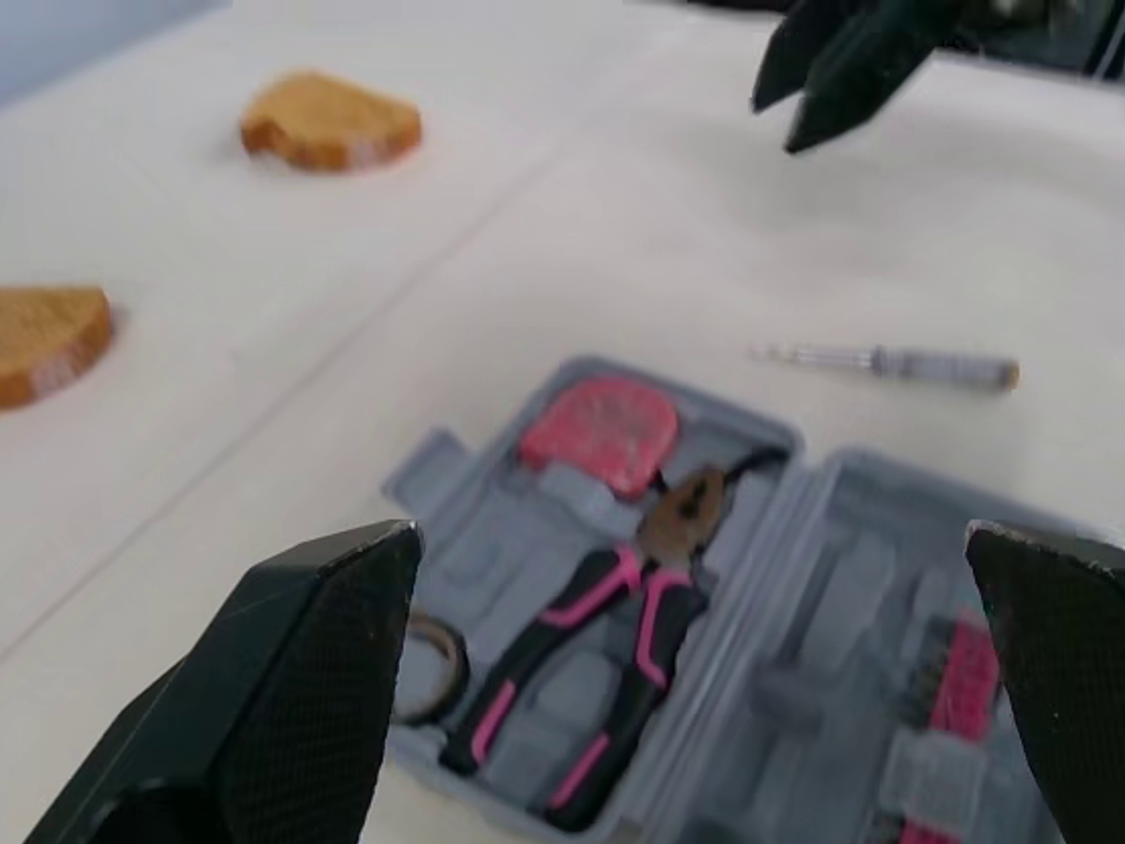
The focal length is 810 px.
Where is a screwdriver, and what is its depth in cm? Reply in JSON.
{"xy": [990, 374], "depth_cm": 39.8}
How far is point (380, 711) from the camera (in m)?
0.085
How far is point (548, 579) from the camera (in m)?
0.306
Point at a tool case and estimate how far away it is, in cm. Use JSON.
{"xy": [781, 751], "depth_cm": 26.5}
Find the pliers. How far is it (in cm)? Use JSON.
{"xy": [665, 548], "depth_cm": 30.9}
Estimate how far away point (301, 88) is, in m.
0.540
